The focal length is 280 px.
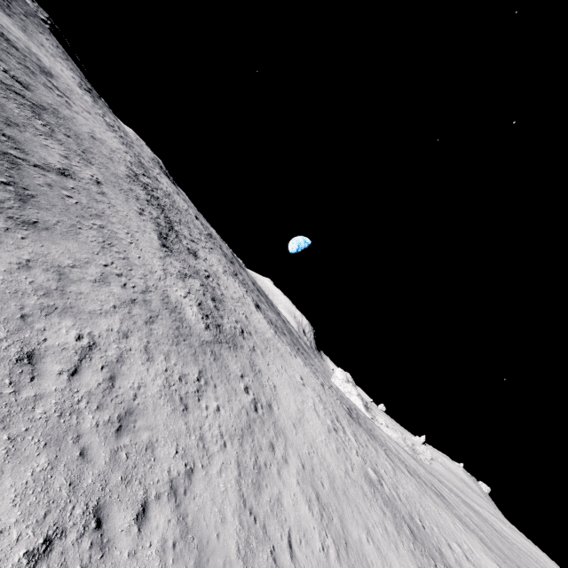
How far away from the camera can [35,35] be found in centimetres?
5131

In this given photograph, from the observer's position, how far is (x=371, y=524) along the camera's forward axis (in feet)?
49.4

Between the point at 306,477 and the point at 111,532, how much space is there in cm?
1001

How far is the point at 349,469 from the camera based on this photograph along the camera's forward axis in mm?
18625

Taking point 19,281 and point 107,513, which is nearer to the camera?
point 107,513

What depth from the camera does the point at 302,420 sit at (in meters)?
18.9

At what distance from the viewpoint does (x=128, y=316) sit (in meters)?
11.8

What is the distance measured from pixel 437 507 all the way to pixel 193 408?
28.1m

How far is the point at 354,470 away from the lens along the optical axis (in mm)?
19047

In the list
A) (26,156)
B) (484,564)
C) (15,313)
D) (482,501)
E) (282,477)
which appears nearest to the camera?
(15,313)

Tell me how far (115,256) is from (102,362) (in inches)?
293

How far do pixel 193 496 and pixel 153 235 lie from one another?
18.8 m

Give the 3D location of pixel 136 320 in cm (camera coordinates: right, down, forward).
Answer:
(-628, 157, 1208)

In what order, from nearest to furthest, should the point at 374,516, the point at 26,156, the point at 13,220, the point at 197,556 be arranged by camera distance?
1. the point at 197,556
2. the point at 13,220
3. the point at 26,156
4. the point at 374,516

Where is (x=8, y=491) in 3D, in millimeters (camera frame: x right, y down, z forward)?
(-5064, 3808, 5219)

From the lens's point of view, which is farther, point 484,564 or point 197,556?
point 484,564

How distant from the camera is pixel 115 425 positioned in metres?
7.85

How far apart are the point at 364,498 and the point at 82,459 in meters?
16.5

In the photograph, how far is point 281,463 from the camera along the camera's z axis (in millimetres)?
13070

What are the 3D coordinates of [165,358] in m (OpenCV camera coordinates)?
(-4.94, 3.13, 11.84)

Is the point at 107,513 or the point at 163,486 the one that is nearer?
the point at 107,513

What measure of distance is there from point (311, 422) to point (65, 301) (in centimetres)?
1683

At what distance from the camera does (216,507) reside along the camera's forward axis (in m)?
8.58
